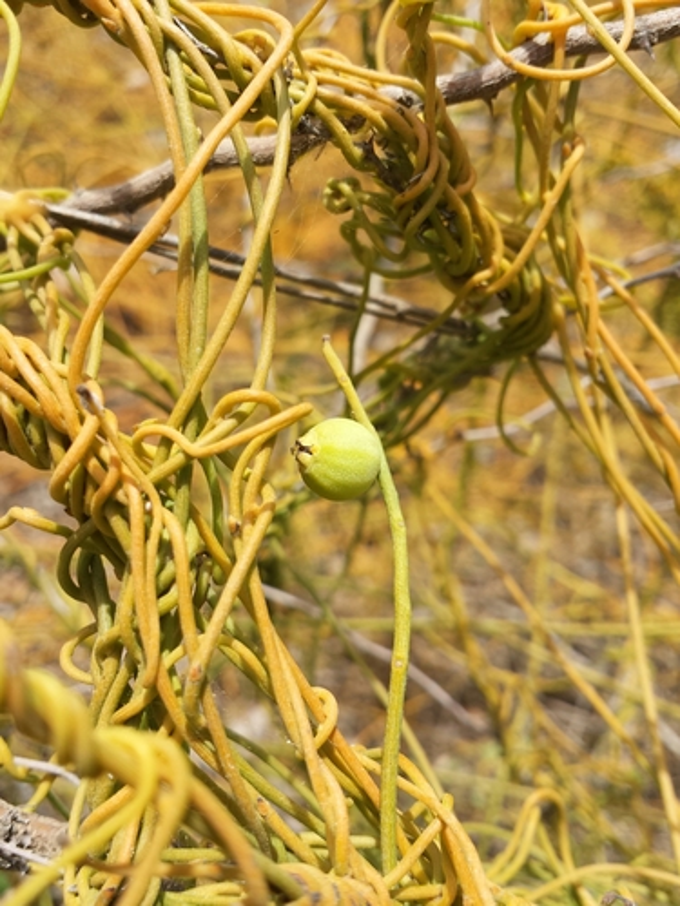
Q1. Please, the length of the green stem at <399, 631>?
[A] 3.2 in [B] 1.6 in
A1. [B] 1.6 in

Q2. Kindly provide the distance between the green stem at <399, 631> and the green fruit at <338, 459>.
A2. 0.6 in.

